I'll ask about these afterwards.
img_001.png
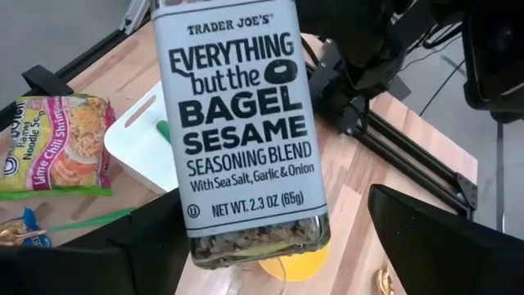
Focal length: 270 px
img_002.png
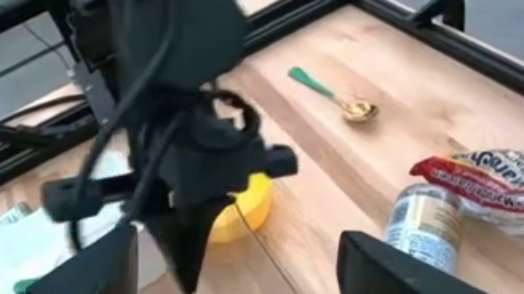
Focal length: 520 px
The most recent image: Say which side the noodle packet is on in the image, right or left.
right

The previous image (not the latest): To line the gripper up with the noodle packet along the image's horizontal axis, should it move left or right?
left

